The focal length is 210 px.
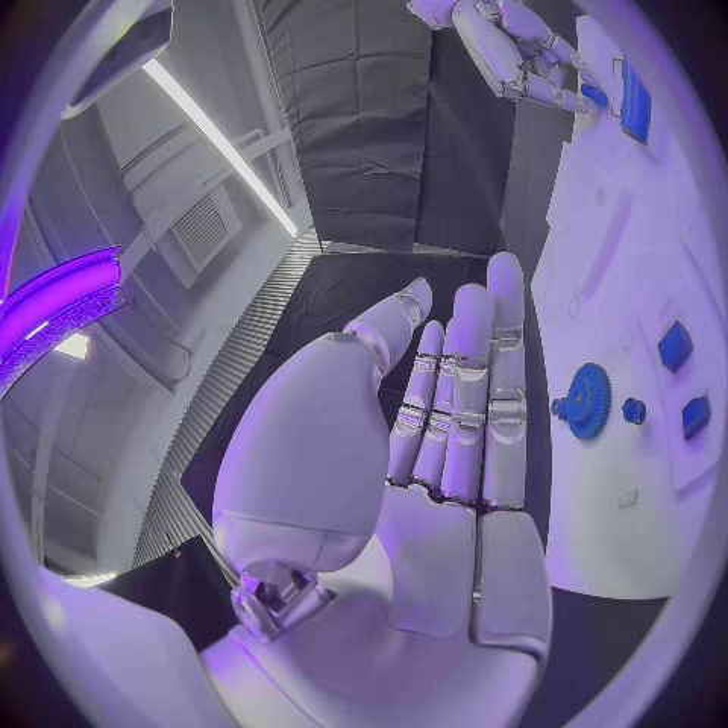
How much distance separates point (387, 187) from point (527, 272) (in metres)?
0.86

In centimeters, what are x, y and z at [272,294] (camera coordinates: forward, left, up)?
(133.9, 67.5, 39.7)

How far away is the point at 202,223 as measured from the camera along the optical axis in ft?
4.12

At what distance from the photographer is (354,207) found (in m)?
1.06

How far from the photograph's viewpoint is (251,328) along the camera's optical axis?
123.5 centimetres

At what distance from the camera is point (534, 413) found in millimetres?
252

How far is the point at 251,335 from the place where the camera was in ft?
3.94

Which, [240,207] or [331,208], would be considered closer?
[331,208]

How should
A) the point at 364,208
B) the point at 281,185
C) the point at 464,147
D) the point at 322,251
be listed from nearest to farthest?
1. the point at 464,147
2. the point at 364,208
3. the point at 322,251
4. the point at 281,185

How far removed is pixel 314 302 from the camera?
1.14m

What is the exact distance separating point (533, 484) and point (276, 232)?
7.378 feet

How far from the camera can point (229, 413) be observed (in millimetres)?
928

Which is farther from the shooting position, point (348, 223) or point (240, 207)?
point (240, 207)

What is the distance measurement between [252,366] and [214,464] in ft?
1.59

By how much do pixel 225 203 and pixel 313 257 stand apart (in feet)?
3.40

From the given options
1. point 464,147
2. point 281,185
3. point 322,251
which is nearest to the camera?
point 464,147

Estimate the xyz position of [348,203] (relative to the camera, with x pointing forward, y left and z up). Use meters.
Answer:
(1.059, 0.112, 0.750)

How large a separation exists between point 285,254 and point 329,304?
84.6cm

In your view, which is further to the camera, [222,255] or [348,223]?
[222,255]

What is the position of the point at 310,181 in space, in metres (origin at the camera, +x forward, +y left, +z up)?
(1.019, 0.341, 0.879)

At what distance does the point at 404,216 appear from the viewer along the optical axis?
1.00m

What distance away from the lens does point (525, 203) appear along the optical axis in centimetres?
33.8

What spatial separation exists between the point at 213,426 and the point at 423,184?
4.919ft
